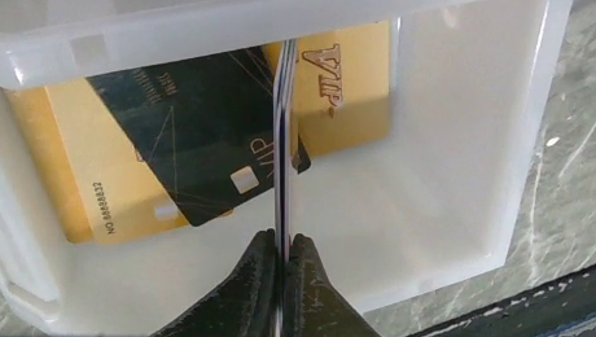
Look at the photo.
how far away is the surface at (547,284) from the camera in this shot
[cm] Just the number. 40.4
Where along the depth axis is the surface at (369,191), counting from the camera in cm? Just the number. 23.0
Tell me how far it is between the surface at (547,284) and the surface at (3,233). [cm] Just the number. 36.3
Camera distance of the surface at (3,233) in cm? Just the number. 18.0
